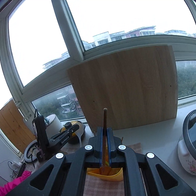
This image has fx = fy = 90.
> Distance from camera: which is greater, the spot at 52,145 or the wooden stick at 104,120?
the spot at 52,145
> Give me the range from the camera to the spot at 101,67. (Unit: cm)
approx. 41.3 centimetres
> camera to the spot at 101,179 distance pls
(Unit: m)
approx. 0.277 metres
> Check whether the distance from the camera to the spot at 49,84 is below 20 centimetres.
no
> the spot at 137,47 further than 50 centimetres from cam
no
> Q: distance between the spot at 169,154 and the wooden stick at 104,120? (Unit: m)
approx. 0.391 metres
